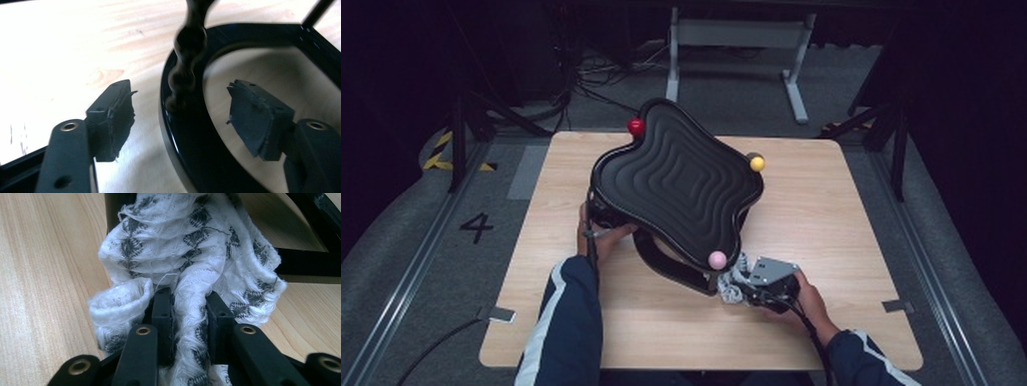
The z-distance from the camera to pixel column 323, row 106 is 17.7 centimetres.
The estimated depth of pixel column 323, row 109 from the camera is 17.5 centimetres.
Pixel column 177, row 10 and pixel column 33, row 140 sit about 23.7 centimetres from each other.
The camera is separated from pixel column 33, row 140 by 12.9 centimetres.
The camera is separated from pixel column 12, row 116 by 13.8 centimetres.
